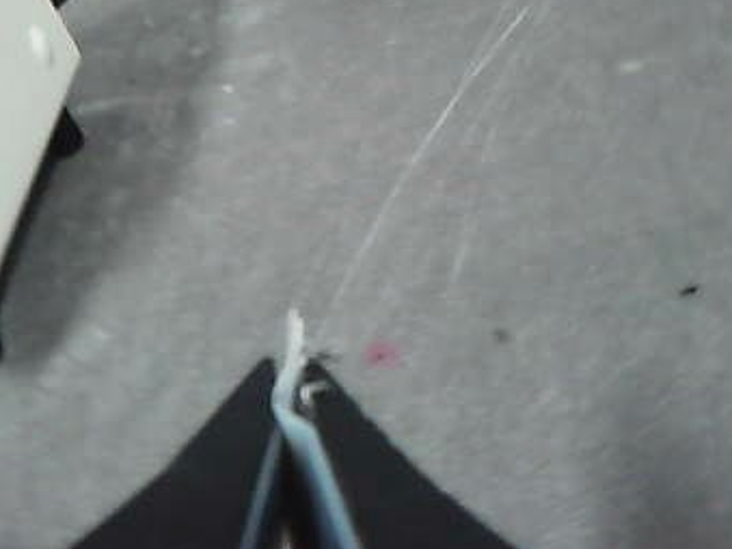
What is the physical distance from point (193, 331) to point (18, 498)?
0.076 m

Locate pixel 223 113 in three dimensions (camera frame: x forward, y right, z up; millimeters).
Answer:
(438, -65, 74)

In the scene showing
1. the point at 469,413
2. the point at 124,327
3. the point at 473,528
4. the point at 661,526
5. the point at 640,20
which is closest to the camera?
the point at 473,528

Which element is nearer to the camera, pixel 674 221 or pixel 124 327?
pixel 674 221

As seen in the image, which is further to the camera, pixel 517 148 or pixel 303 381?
pixel 517 148

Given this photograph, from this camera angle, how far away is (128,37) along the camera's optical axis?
539 mm

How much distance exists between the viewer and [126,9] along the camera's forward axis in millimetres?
573

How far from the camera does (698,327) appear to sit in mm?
267

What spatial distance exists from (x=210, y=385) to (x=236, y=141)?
141 mm

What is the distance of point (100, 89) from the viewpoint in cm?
50.1

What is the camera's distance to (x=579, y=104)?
13.99 inches

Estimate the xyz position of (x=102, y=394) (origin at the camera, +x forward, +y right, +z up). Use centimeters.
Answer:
(32.3, -8.8, -4.0)

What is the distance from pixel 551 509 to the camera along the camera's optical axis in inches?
9.54

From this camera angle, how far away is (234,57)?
479 mm

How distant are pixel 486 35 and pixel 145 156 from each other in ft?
0.524

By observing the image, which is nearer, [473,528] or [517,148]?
[473,528]

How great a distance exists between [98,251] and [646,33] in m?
0.230

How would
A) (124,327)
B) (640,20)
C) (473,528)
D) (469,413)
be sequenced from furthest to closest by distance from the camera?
(640,20)
(124,327)
(469,413)
(473,528)

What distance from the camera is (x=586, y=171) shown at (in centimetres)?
32.7

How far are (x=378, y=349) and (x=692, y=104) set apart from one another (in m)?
0.137

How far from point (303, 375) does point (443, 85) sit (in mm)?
290

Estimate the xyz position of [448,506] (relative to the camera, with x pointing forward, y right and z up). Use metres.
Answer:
(0.092, 0.007, -0.021)

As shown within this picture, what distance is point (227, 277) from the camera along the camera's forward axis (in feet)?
1.140
